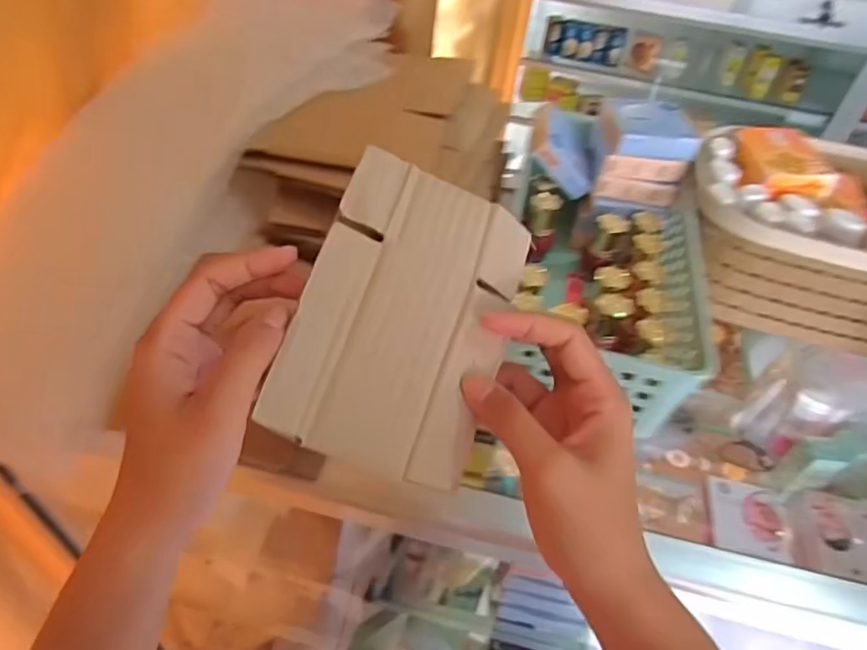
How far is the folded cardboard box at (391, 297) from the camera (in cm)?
27.5
